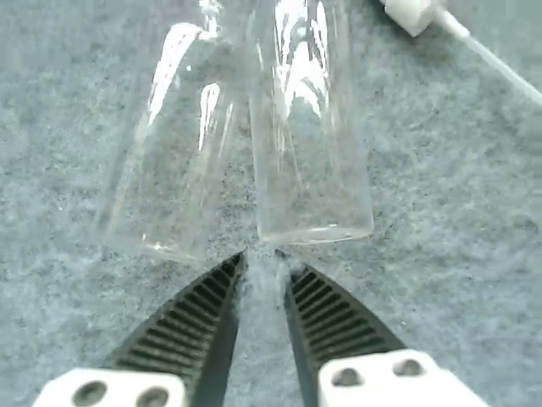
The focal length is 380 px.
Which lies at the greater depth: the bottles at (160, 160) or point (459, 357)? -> The bottles at (160, 160).
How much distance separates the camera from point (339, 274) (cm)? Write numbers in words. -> Fifteen centimetres.
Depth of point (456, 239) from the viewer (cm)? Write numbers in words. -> Fifteen centimetres.
